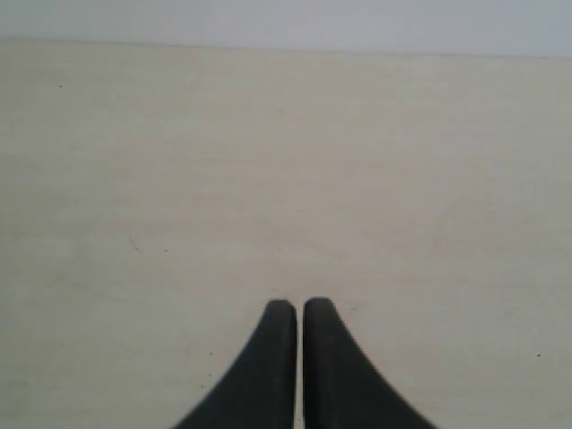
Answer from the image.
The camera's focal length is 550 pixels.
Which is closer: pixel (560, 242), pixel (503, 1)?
Pixel (560, 242).
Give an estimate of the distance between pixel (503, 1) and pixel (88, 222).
19.9 in.
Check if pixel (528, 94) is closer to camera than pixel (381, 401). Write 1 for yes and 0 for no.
0
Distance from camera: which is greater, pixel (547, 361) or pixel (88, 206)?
Pixel (88, 206).
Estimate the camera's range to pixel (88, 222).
15.7 in.
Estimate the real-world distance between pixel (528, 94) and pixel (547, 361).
14.3 in.
